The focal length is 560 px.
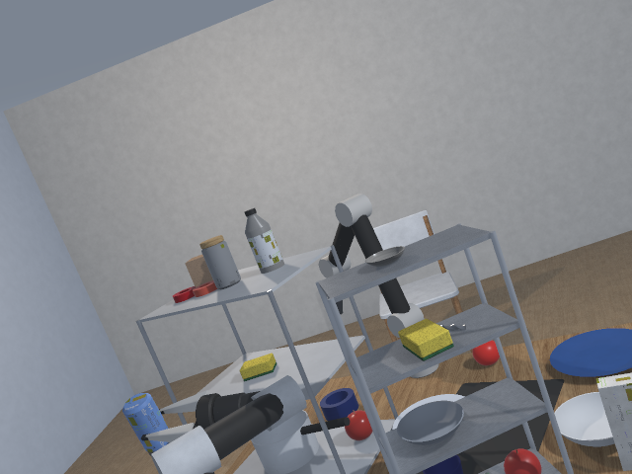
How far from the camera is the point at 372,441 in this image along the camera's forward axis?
149.4 cm

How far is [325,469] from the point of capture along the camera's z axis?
57.28 inches

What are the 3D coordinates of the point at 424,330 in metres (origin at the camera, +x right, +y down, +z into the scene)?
(0.205, 0.177, 1.048)

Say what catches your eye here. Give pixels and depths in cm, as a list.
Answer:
- sponge (258, 367): 151.2 cm
- bowl (385, 255): 107.6 cm
- jar (220, 262): 143.5 cm

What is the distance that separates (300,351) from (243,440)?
614 mm

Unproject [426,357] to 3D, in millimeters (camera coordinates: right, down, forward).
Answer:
(199, 219, 1001)

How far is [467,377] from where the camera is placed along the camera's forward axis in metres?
1.645

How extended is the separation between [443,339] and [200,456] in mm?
457

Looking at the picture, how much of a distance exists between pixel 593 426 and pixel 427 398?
1.578 feet

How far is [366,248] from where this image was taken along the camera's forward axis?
1745mm

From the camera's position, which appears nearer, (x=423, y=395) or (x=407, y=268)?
(x=407, y=268)

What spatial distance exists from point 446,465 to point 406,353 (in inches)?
11.02

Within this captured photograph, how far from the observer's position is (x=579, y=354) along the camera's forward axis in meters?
1.523

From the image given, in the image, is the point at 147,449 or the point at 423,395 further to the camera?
the point at 423,395

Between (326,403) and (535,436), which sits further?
(326,403)

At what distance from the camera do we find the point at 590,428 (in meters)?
1.210

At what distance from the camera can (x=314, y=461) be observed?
59.53 inches

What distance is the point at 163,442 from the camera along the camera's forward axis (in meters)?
1.185
